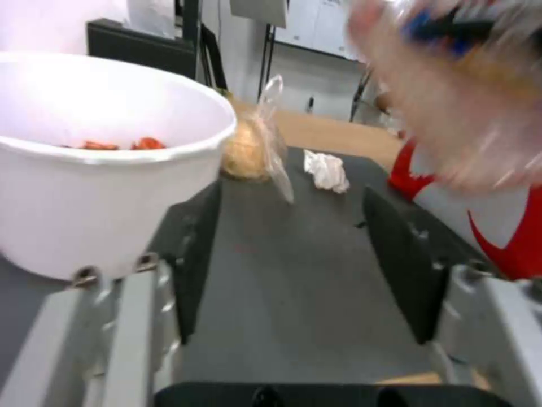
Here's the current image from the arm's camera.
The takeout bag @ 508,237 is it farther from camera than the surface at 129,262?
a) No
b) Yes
b) Yes
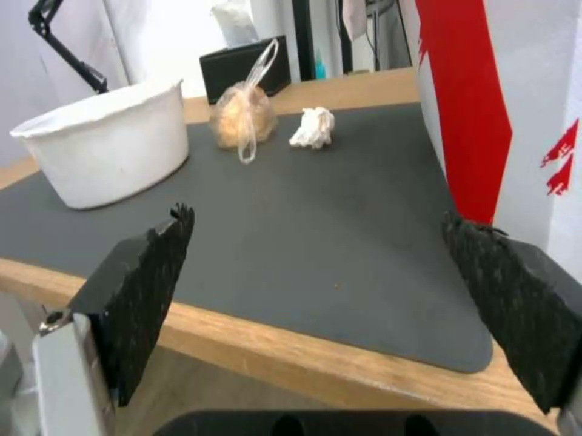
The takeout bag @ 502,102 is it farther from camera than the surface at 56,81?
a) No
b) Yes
a) No
